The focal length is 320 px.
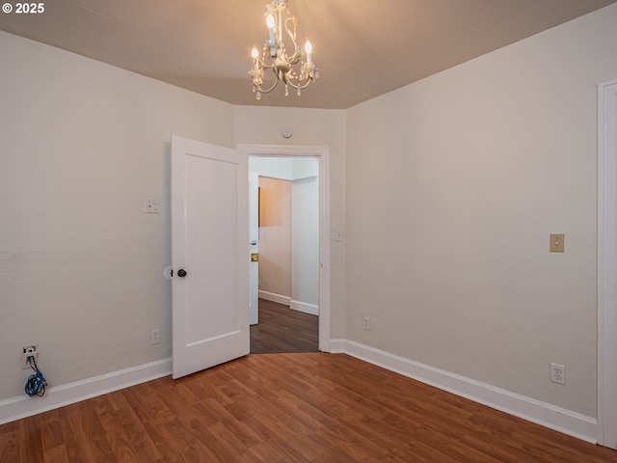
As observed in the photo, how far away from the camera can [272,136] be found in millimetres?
3361

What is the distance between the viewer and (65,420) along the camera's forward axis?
2160mm

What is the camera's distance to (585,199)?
1.99 metres

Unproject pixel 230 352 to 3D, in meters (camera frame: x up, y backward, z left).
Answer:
(-1.17, -3.14, 0.75)

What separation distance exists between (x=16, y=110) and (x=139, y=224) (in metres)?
1.07

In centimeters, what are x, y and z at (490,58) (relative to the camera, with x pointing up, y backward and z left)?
(126, -236, -132)

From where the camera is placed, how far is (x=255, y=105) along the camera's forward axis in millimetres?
3314

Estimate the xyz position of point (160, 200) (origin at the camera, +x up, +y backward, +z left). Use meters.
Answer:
(0.28, -2.85, 1.30)

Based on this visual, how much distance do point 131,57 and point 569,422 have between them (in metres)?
3.89

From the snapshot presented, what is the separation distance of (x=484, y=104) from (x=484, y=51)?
366mm

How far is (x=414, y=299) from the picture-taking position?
285cm

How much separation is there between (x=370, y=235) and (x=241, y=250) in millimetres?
1299

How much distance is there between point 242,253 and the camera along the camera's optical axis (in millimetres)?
3264

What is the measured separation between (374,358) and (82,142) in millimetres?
3080

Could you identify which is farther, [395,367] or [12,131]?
[395,367]

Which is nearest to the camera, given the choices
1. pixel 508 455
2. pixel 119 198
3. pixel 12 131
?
pixel 508 455

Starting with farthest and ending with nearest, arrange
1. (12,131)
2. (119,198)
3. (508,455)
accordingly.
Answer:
(119,198) > (12,131) > (508,455)

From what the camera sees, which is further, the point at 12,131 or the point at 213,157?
the point at 213,157

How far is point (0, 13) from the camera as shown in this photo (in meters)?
1.93

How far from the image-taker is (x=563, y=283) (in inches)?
81.4

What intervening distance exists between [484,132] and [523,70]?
0.44m

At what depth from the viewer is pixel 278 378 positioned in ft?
9.10

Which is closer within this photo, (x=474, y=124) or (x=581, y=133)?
(x=581, y=133)
